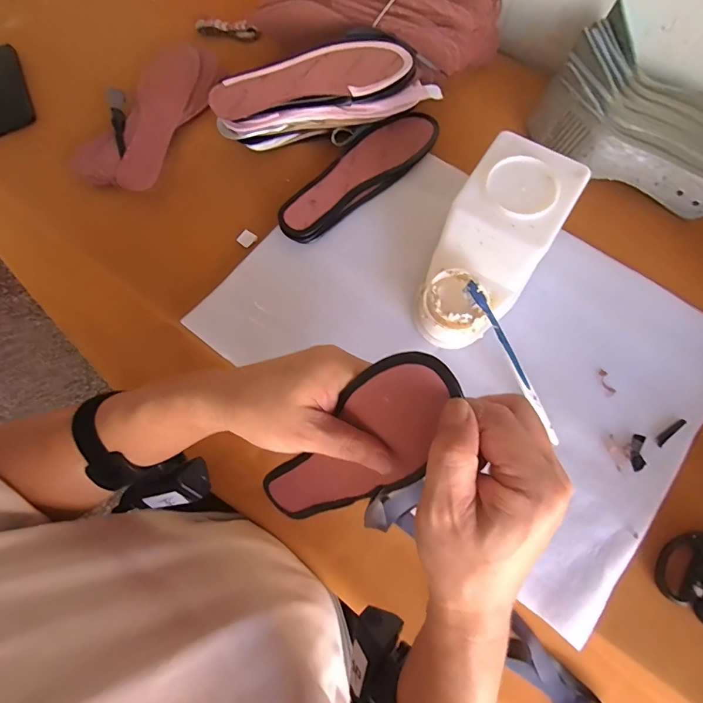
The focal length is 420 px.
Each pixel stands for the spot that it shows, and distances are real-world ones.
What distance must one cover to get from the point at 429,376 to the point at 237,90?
0.442 m

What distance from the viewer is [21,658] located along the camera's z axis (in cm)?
20.8

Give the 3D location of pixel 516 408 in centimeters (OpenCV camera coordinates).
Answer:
(9.6, 3.3, 24.2)

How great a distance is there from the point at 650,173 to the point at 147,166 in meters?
0.627

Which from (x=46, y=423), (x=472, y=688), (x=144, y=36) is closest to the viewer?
(x=472, y=688)

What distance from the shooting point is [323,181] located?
52.1 cm

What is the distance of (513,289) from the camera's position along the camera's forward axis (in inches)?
16.68

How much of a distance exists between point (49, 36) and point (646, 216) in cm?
92.6

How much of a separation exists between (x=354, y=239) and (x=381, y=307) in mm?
93

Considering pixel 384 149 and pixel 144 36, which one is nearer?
pixel 384 149

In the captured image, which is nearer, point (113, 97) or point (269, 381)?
point (269, 381)

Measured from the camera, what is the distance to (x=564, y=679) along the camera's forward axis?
45.6 centimetres

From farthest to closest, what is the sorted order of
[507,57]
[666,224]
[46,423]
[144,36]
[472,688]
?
[144,36] → [507,57] → [666,224] → [46,423] → [472,688]

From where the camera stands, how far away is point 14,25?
650 mm

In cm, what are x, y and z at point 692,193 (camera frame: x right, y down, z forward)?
(39.3, -18.3, 48.0)

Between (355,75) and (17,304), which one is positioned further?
(17,304)

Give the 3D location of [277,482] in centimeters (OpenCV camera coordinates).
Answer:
(-6.7, 11.9, 37.9)

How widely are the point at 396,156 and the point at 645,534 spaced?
502 millimetres

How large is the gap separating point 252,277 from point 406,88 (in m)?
0.305

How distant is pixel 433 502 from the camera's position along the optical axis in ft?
0.712

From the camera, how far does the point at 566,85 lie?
1.575 ft

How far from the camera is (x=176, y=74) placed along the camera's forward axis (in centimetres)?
56.4

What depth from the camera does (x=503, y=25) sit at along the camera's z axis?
0.573 meters
